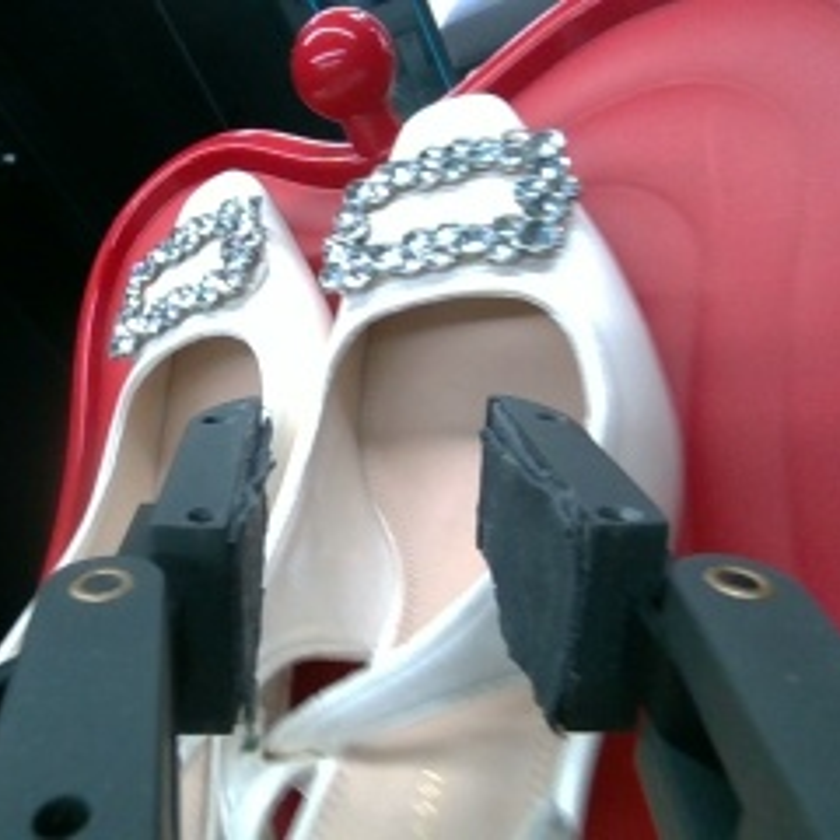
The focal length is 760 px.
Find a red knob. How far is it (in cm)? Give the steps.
Pixel: (344, 61)
Edges: (296, 85), (394, 80)
Size in the image = √((394 − 296)² + (85 − 80)²) = 98 px
Real size ≈ 3.0 cm
Depth = focal length × real size / size in the image = 760 × 3.0 / 98 = 23.3 cm
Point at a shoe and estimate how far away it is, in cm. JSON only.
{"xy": [470, 271], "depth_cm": 16.7}
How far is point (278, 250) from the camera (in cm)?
20.7
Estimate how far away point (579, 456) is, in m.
0.09
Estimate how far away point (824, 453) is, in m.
0.15
